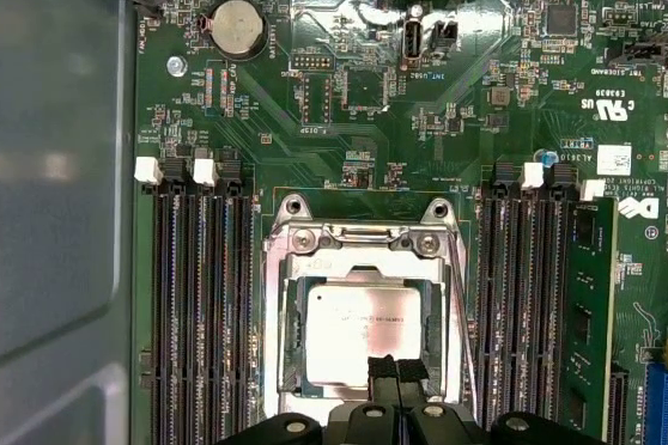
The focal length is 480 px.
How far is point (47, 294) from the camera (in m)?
0.14
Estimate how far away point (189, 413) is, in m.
0.18
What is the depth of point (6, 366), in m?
0.12
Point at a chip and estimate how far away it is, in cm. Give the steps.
Pixel: (560, 16)
Endpoints: (561, 5), (561, 35)
Apparent size = 35 - 5 = 30 px
Physical size ≈ 1.1 cm
Depth = focal length * physical size / apparent size = 480 * 1.1 / 30 = 17.6 cm
